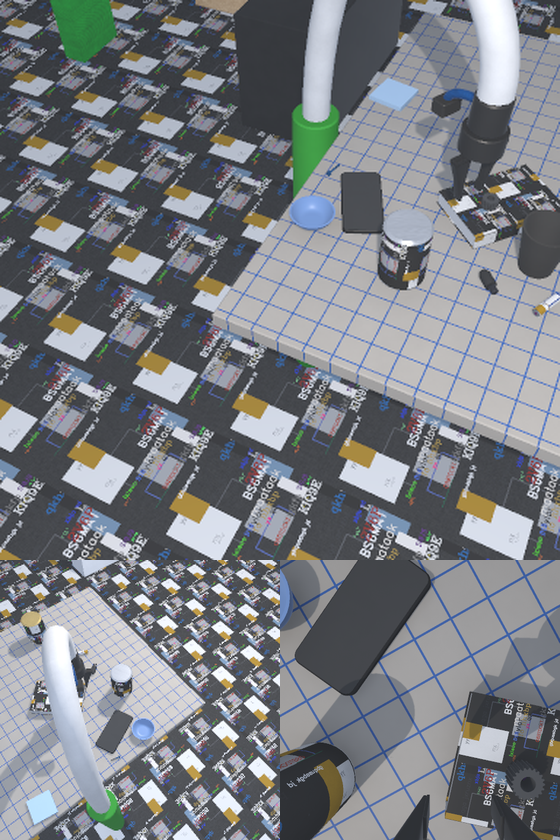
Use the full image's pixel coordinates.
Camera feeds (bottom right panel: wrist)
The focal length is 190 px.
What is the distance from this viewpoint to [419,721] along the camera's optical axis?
20.0cm

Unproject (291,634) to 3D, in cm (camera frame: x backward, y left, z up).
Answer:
(-21.7, 12.7, 6.7)

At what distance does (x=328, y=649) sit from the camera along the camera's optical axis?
0.666 ft

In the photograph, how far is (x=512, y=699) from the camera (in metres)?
0.183

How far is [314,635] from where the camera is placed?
0.671 ft

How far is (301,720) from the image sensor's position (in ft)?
0.724

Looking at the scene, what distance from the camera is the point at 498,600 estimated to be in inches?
7.10

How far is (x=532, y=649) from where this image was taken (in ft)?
0.580

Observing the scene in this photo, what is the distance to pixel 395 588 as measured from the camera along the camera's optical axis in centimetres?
18.9

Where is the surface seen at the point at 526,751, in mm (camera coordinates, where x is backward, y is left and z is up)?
(-158, -96, -46)

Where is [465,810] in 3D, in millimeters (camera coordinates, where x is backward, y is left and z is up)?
(-170, -43, -100)

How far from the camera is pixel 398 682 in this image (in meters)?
0.202
